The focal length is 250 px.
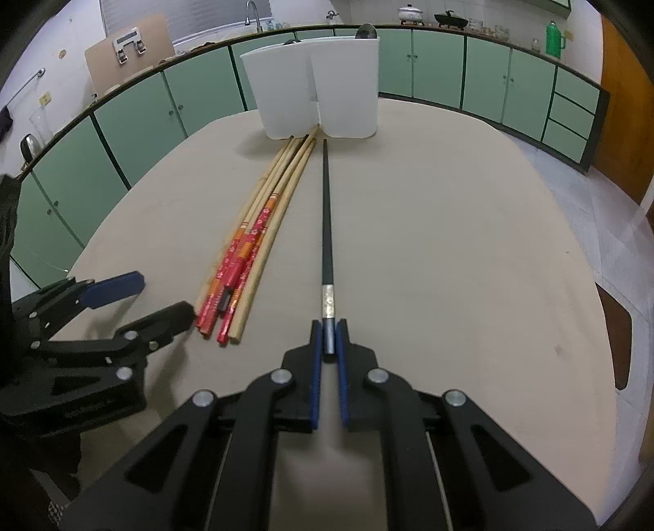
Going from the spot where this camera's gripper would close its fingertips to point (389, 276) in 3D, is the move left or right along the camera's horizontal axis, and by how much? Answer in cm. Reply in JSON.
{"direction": "right", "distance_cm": 3.5}

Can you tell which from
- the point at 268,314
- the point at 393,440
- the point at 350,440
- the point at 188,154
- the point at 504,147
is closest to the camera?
the point at 393,440

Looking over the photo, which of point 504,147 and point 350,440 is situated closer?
point 350,440

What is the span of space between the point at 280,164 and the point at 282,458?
24.9 centimetres

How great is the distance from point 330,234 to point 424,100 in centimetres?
234.2

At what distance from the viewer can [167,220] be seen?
215 mm

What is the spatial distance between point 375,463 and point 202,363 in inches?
4.19

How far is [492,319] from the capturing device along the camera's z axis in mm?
119

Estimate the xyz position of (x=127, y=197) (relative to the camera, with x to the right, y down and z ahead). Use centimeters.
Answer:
(-31.0, -10.8, 28.1)

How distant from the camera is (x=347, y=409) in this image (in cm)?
6.8

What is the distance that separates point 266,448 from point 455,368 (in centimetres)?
9.9

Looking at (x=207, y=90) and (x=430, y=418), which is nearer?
(x=430, y=418)

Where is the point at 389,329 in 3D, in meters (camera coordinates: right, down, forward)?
(0.032, 0.032, 0.126)

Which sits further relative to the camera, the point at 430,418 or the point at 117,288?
the point at 117,288

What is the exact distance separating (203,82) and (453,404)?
5.421ft

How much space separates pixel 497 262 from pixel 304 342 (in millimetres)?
135

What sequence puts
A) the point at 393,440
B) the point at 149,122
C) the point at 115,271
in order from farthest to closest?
the point at 149,122
the point at 115,271
the point at 393,440

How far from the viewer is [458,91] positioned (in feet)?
4.833

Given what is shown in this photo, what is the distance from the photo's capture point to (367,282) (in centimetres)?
14.6

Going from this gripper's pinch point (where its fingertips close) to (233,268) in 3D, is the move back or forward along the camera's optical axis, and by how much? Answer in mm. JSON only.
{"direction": "forward", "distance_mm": 28}

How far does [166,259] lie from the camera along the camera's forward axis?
18.0 cm

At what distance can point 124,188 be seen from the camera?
1.006 meters

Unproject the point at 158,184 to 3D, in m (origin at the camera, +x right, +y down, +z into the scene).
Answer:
(-0.238, -0.115, 0.276)

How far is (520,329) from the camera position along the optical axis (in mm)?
111

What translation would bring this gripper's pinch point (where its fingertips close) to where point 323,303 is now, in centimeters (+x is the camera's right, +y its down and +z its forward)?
(-0.4, -1.6, 0.8)

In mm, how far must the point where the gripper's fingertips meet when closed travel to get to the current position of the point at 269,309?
39

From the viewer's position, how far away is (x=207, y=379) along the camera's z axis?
118mm
